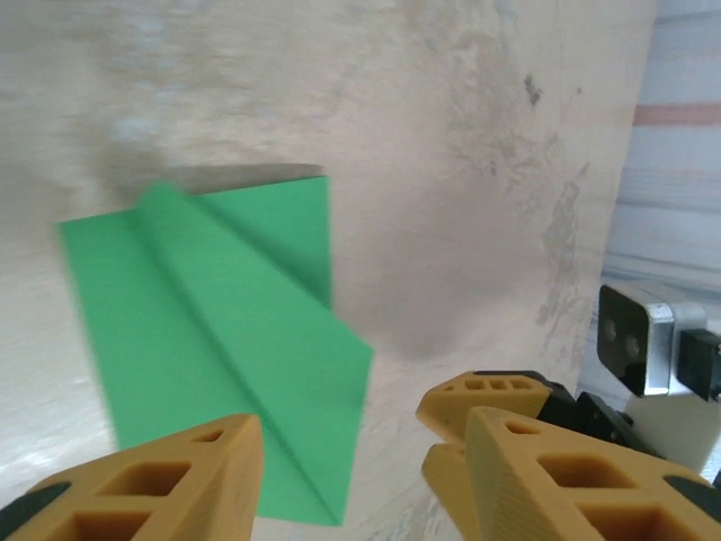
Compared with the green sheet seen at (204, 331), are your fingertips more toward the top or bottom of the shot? bottom
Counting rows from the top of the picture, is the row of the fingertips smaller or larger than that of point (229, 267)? larger
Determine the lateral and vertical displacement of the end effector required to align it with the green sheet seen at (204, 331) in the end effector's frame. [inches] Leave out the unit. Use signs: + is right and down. -2.3, 0.8
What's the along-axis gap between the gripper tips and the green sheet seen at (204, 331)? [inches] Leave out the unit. 2.6
